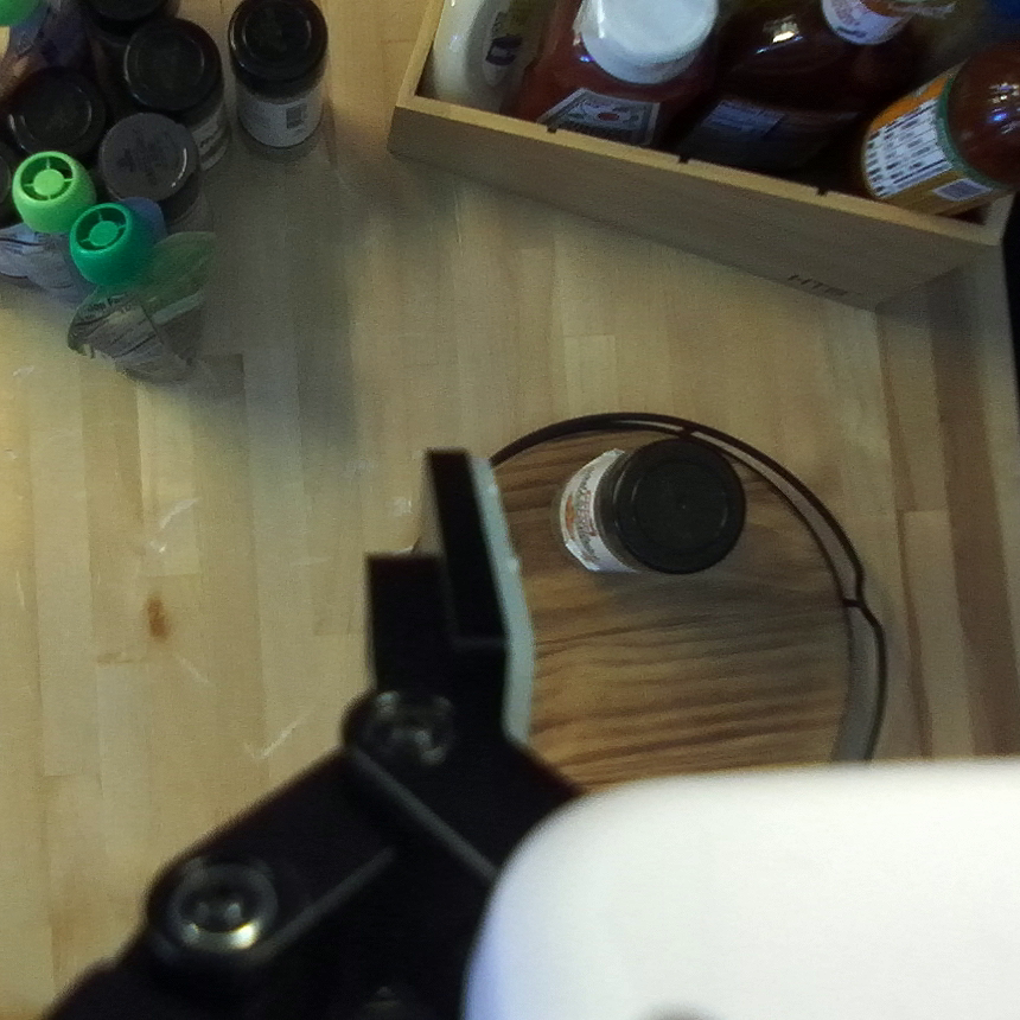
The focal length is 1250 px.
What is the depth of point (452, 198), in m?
0.66
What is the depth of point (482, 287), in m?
0.66
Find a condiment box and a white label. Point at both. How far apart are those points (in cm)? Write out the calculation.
Condiment box: at (845, 247), depth ≈ 59.0 cm
White label: at (591, 113), depth ≈ 57.1 cm
Difference in the image plane ≈ 13.6 cm
Depth difference = 59.0 − 57.1 = 1.9 cm
Distance = √(difference in the image plane² + depth difference²) = √(13.6² + 1.9²) = 13.7 cm
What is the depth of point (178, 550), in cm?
64.0
